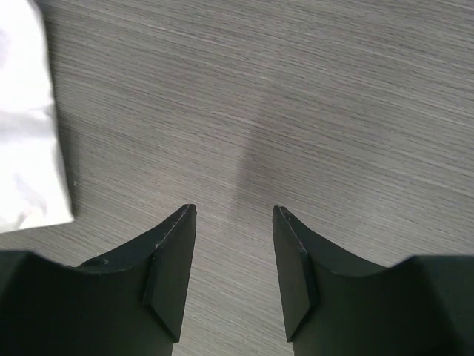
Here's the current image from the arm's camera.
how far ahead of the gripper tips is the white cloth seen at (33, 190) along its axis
Still 68 mm.
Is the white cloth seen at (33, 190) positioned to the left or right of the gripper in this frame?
It's left for the white cloth seen at (33, 190).
